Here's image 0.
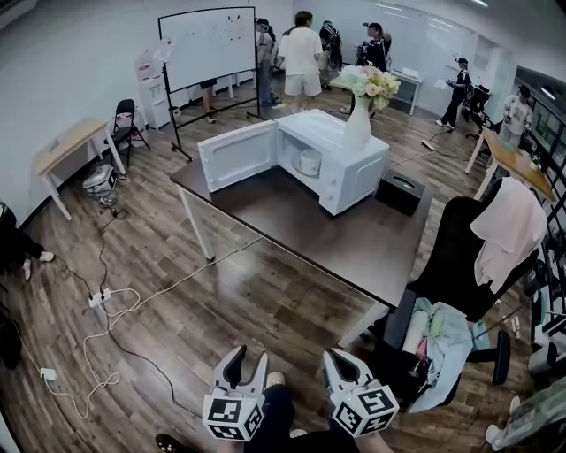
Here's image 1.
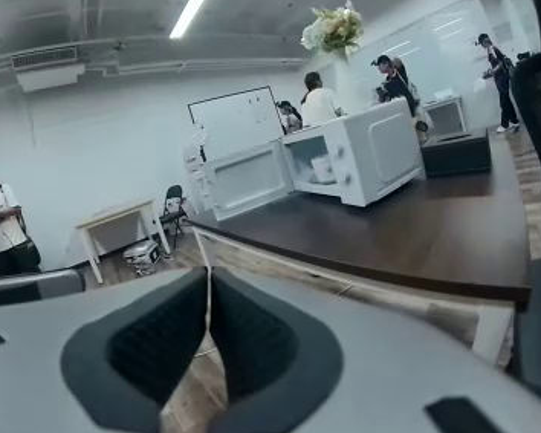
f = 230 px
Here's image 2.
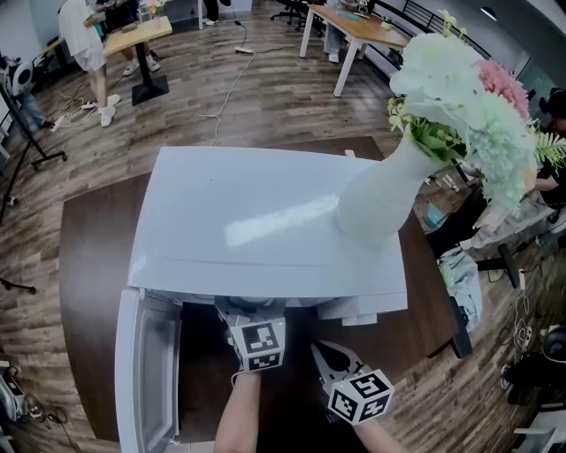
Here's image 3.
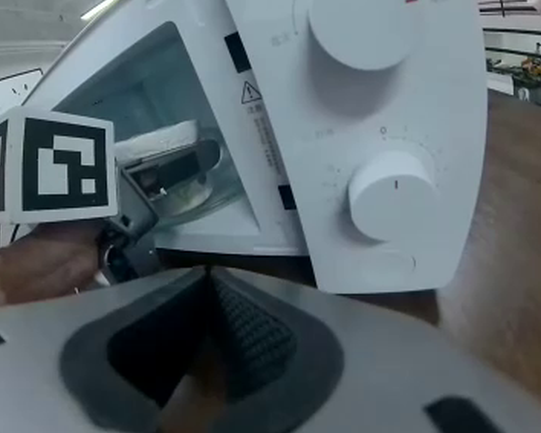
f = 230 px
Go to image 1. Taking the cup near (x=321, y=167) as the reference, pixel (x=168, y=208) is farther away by 2.6 m.
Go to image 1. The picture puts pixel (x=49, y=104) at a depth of 2.2 m.
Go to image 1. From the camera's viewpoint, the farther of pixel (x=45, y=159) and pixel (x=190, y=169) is pixel (x=190, y=169).
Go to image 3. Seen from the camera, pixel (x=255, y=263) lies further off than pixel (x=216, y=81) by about 0.1 m.
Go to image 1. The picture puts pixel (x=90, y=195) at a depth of 2.9 m.
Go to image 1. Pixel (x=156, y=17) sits 2.6 m from the camera.
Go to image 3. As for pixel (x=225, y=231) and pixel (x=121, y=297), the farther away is pixel (x=225, y=231).
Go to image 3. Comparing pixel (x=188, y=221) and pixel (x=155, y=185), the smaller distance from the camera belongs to pixel (x=155, y=185).
